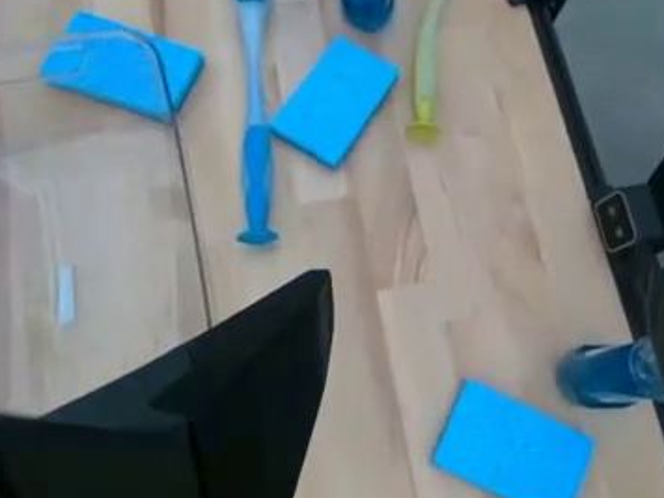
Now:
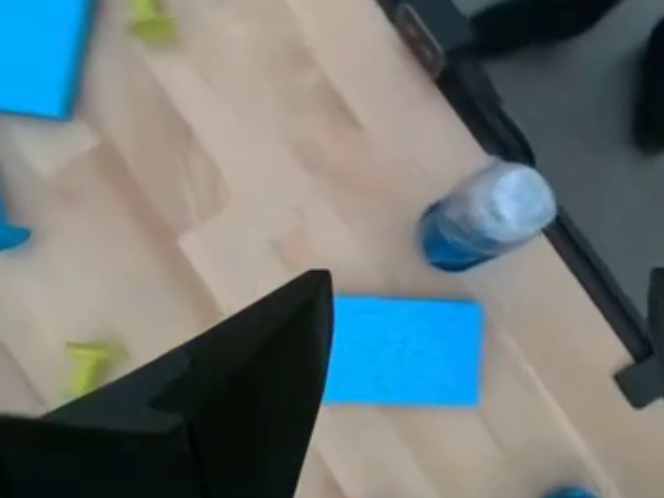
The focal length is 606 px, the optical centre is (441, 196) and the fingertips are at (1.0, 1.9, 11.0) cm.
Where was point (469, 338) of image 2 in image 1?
[574, 465]
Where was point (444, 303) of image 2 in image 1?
[563, 426]
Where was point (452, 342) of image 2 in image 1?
[560, 461]
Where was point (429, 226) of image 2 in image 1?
[571, 363]
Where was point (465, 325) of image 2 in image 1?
[574, 452]
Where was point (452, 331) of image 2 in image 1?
[562, 452]
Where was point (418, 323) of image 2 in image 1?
[542, 435]
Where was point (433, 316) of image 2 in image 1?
[552, 433]
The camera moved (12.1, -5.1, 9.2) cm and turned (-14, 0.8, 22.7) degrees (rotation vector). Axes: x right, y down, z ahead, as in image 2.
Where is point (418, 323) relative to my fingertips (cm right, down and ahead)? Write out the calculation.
Match in image 1: (542, 435)
Lens distortion: small
Without the rotation = (542, 435) rotated by (14, -0.8, -22.7) degrees = (580, 228)
Disparity in x = 580 - 418 = 162 px
Pixels from centre = 580 - 441 = 139 px
Depth = (focal length * move right - pixels from centre * move ahead) / disparity = (606 * 12.1 - 139 * 9.2) / 162 = (7332.6 - 1278.8) / 162 = 6053.8 / 162 = 37.4 cm
Right of the camera = (x - centre x) * depth / focal length = (418 - 441) * 37.4 / 606 = -1.4 cm
Down from the camera = (y - centre y) * depth / focal length = (323 - 196) * 37.4 / 606 = 7.8 cm
Offset = (right, down, depth) - fingertips = (-1.4, 7.8, 37.4) - (1.0, 1.9, 11.0) = (-2.4, 5.9, 26.4) cm
Between the fingers? no
